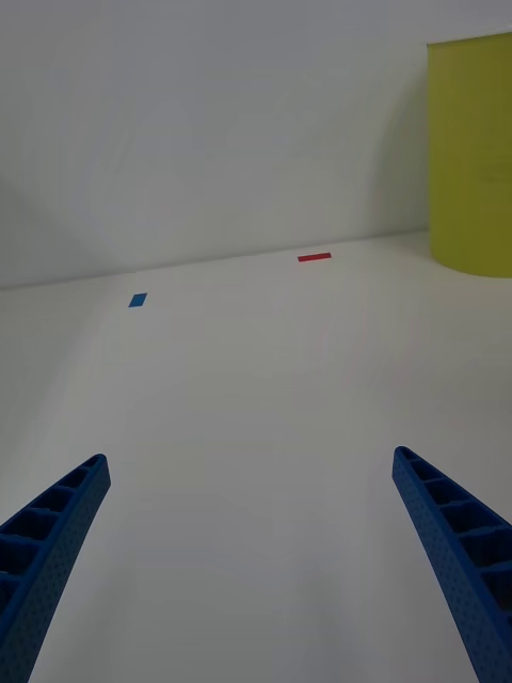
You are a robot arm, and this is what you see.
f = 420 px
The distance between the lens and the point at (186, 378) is 40.0 centimetres.
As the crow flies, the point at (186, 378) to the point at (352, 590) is 24.0 centimetres.
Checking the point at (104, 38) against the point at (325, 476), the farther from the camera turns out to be the point at (104, 38).
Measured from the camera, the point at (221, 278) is 58.1 centimetres away.
